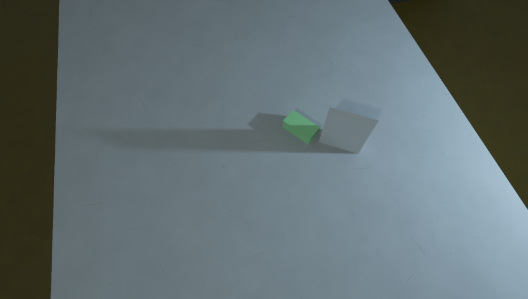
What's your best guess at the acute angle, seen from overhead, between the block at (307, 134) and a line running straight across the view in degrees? Around 39°
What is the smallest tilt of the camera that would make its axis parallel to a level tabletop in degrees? Around 64°
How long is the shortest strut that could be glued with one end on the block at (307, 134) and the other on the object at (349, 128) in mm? Around 5 millimetres
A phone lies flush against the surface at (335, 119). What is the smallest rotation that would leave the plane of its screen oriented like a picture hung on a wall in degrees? Around 0°
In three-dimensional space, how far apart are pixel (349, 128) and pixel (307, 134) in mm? Around 79 millimetres
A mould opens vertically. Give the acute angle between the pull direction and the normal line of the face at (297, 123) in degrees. Around 0°
